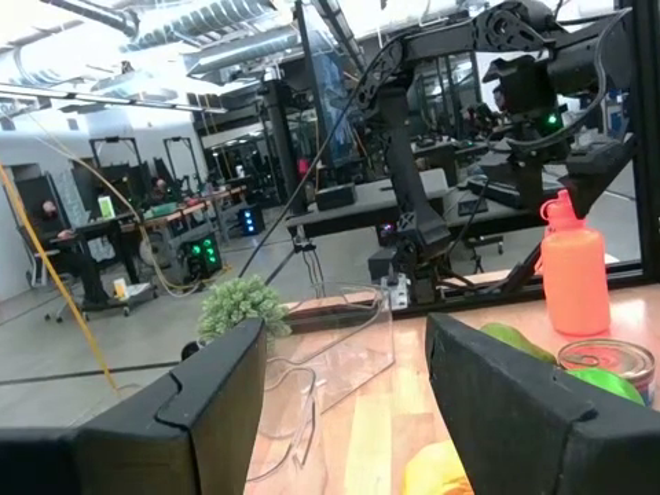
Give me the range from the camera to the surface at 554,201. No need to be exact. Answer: Estimated at 61 cm.
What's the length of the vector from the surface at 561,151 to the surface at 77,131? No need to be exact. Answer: Just about 577 cm.
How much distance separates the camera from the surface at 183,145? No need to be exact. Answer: Estimated at 539 cm.
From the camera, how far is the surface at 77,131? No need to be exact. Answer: Its depth is about 512 cm.
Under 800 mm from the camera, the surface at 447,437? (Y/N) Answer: Y
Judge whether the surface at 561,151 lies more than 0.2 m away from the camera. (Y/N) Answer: Y
